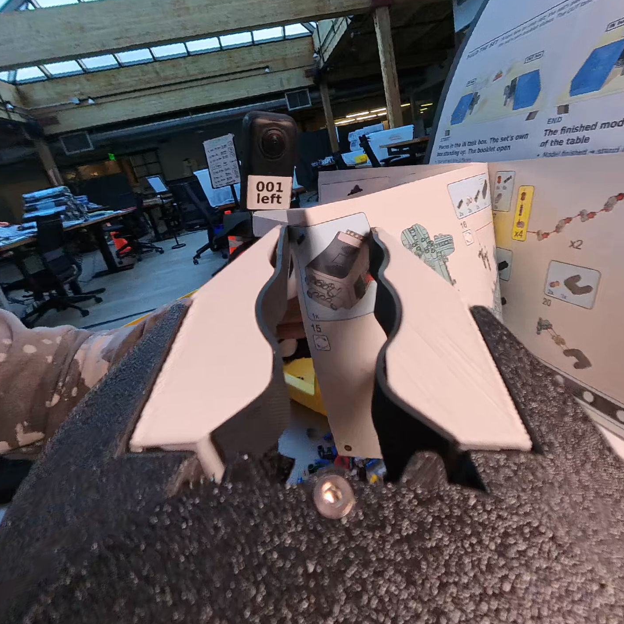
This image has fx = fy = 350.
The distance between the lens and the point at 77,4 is 426 cm.
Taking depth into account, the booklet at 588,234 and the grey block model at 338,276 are 14 cm apart.
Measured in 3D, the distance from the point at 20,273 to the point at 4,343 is 439 cm.
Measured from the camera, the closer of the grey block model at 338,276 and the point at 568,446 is the point at 568,446.
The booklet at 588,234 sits 17 cm from the camera.
